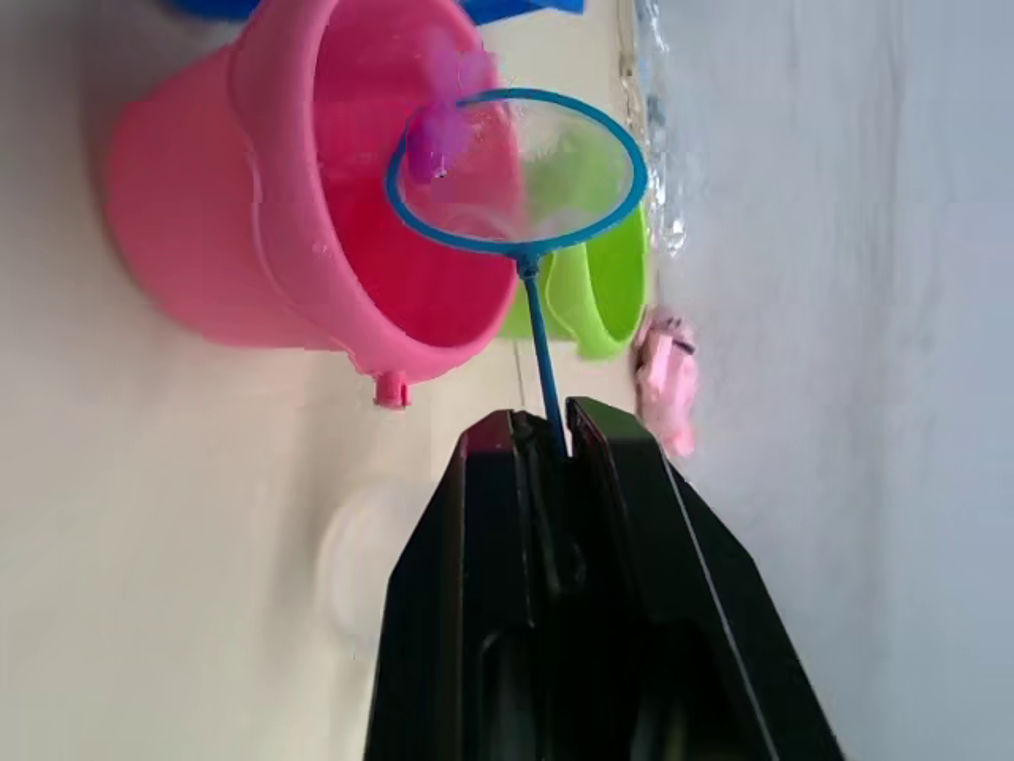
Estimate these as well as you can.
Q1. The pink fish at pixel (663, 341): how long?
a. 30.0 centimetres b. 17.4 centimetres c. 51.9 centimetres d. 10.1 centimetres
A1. b.

